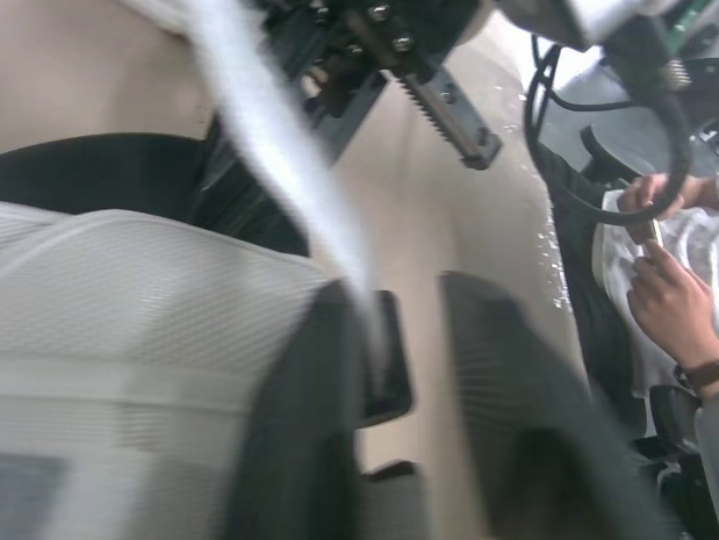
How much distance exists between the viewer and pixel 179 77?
18.3 centimetres

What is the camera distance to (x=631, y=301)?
75.2cm

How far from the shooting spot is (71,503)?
0.08m

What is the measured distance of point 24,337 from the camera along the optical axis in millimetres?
81

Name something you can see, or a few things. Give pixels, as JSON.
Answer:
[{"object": "white strap", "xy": [279, 168]}]

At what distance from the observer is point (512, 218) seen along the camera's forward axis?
268 mm

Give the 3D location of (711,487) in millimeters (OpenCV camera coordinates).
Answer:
(183, 113, 235)

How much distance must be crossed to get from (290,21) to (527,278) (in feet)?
0.60

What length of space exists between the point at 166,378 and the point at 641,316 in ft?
2.70

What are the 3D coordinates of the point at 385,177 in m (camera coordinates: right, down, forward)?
(0.013, -0.046, 0.225)

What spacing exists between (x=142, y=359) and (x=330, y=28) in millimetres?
93

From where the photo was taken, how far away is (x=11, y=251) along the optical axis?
87 mm

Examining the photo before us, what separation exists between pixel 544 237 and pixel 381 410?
223 mm

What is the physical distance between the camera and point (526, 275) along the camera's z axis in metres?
0.25

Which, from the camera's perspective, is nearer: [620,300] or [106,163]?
[106,163]

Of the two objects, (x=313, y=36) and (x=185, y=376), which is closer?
(x=185, y=376)

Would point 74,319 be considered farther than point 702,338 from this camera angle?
No

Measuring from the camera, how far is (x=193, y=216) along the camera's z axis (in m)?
0.12
